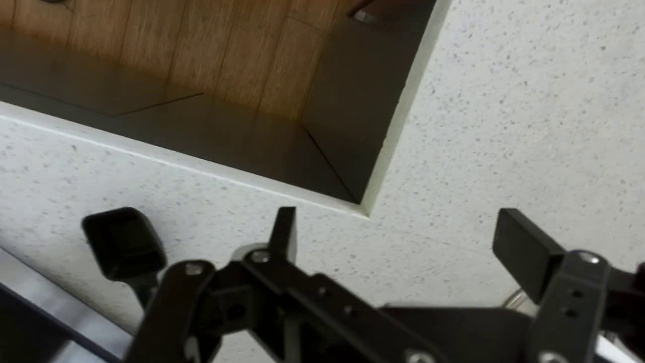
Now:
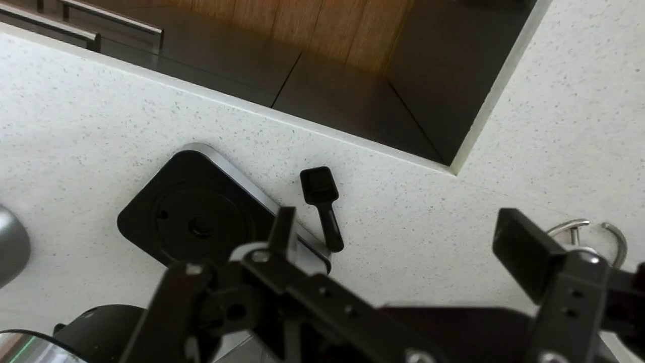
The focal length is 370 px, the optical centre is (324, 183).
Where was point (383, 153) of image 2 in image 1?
[244, 183]
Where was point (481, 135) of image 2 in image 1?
[398, 149]
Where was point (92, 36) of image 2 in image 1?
out of view
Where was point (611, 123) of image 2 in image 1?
[578, 127]
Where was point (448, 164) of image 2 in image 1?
[358, 201]
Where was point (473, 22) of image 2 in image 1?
[381, 30]
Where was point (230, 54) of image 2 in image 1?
[77, 78]
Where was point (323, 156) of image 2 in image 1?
[137, 191]
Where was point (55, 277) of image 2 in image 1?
out of view
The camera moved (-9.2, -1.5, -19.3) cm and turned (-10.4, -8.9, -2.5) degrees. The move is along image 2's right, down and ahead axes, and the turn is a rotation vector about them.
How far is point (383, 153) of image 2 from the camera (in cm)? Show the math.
Same point in image 1: (244, 183)
Lens distortion: small
Without the rotation = (244, 183) rotated by (10.4, 8.9, 2.5) degrees = (303, 113)
Parallax in x = 303 - 383 = -80 px
Pixels from centre = 303 - 324 = -21 px
Depth = (focal length × move right - pixels from centre × move ahead) / parallax = (370 × (-9.2) - (-21) × (-19.3)) / (-80) = (-3404 - 405.3) / (-80) = -3809.3 / (-80) = 47.6 cm
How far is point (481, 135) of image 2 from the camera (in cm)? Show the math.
Same point in image 1: (398, 149)
Lens distortion: small
Without the rotation = (398, 149) rotated by (10.4, 8.9, 2.5) degrees = (467, 81)
Parallax in y = 81 - 135 = -54 px
Pixels from centre = 81 - 183 = -102 px
Depth = (focal length × move down - pixels from centre × move ahead) / parallax = (370 × (-1.5) - (-102) × (-19.3)) / (-54) = (-555 - 1968.6) / (-54) = -2523.6 / (-54) = 46.7 cm
